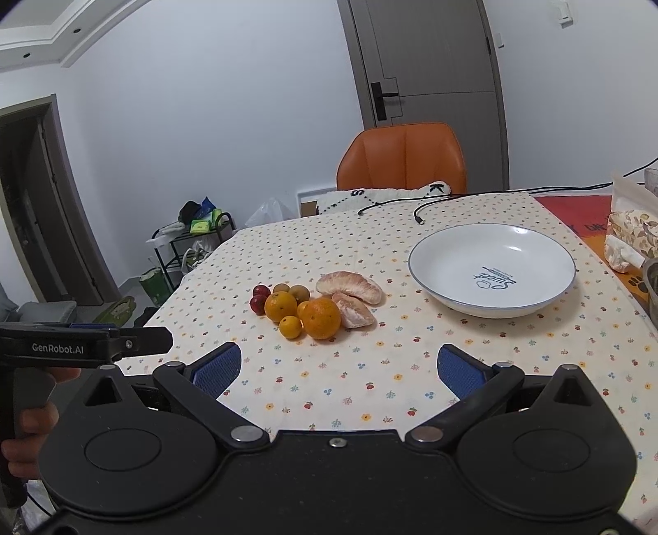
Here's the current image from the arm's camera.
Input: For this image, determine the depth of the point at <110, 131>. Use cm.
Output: 175.1 centimetres.
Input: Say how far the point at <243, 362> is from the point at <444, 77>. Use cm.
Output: 179.7 centimetres.
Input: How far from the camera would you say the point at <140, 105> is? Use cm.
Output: 165.2 centimetres.
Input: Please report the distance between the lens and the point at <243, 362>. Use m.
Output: 0.309 metres.
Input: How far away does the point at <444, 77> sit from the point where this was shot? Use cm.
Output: 143.1 centimetres.
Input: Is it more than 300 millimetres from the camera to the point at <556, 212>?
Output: Yes.
